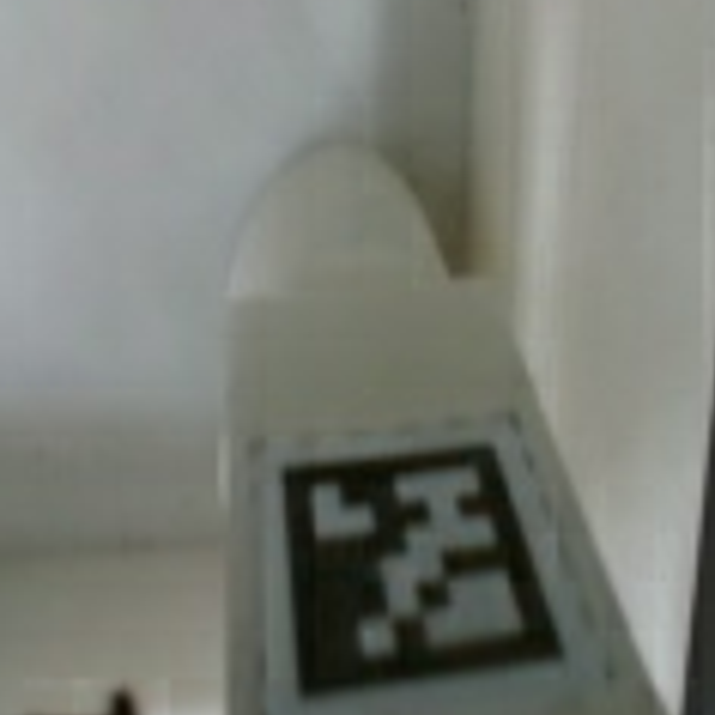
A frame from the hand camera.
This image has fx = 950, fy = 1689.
[request] Which of the two, the leg located at (415, 524) or the spot at (596, 330), is further from the camera?
[A] the spot at (596, 330)
[B] the leg located at (415, 524)
[reply] A
[request] Depth-wise, the spot at (445, 433) or the spot at (560, 324): which comes first?
[A] the spot at (445, 433)
[B] the spot at (560, 324)
[reply] A
[request] For my depth test, please say which of the spot at (293, 524) and the spot at (81, 687) is the farther object.
[A] the spot at (293, 524)
[B] the spot at (81, 687)
[reply] B
